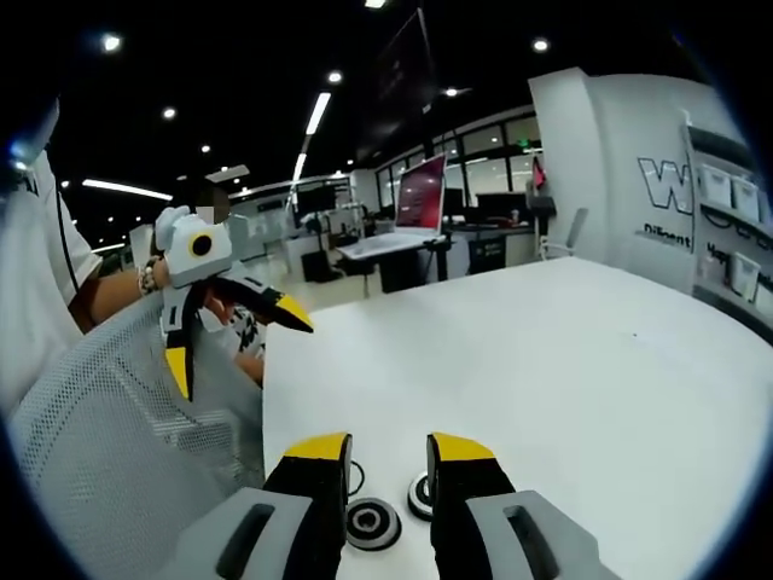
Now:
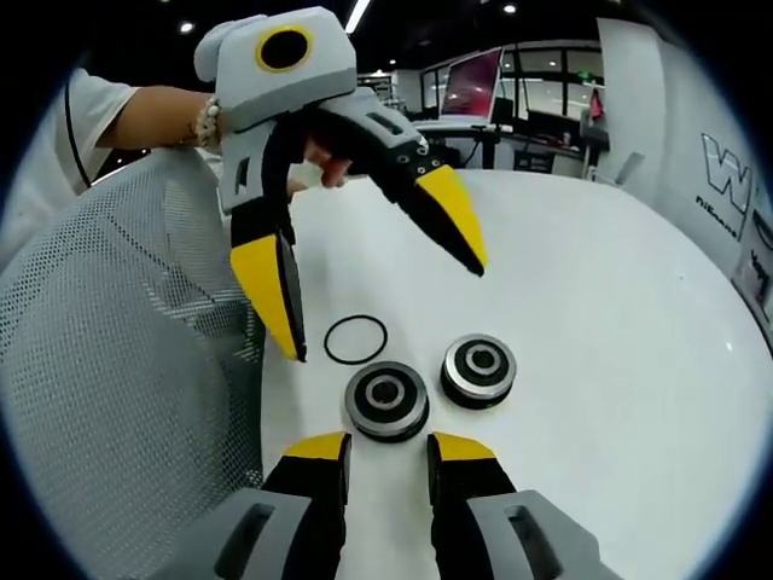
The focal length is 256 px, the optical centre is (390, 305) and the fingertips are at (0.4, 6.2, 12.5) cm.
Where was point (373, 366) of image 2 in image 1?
[356, 502]
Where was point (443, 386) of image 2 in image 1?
[410, 508]
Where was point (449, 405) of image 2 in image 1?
[417, 521]
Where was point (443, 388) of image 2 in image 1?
[410, 509]
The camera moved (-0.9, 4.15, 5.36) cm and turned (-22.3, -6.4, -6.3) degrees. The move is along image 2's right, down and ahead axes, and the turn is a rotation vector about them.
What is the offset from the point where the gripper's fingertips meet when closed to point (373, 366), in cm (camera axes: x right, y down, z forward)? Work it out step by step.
In image 1: (356, 502)
Lens distortion: too large to triangulate
Depth by eye ≈ 13.5 cm
Right of the camera = (x - centre x) * depth / focal length = (373 - 390) * 13.5 / 256 = -0.9 cm
Down from the camera = (y - centre y) * depth / focal length = (366 - 305) * 13.5 / 256 = 3.2 cm
From the fingertips = (right, down, depth) - fingertips = (-0.9, 3.2, 13.5) - (0.4, 6.2, 12.5) = (-1.3, -3.0, 1.0) cm
Would closing now pinch that exact spot? no
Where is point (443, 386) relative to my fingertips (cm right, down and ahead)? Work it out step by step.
In image 1: (410, 508)
Lens distortion: too large to triangulate
Depth by eye ≈ 13.5 cm
Right of the camera ≈ 3.0 cm
Down from the camera ≈ 4.4 cm
From the fingertips = (right, down, depth) - fingertips = (3.0, 4.4, 13.5) - (0.4, 6.2, 12.5) = (2.6, -1.8, 1.0) cm
Would closing now pinch that exact spot? maybe
